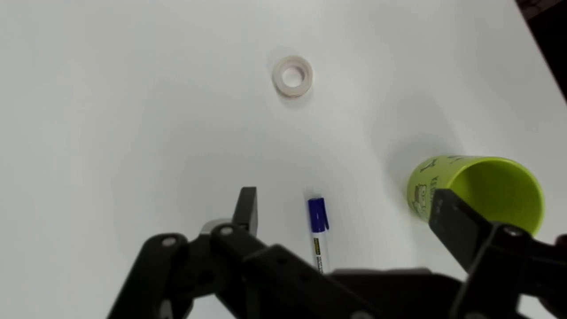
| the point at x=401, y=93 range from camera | 37 cm. |
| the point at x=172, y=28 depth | 38 cm. |
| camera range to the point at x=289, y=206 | 38 cm. |
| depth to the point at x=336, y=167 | 38 cm. |
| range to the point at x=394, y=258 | 38 cm. |
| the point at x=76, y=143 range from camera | 40 cm. |
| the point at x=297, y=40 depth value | 38 cm. |
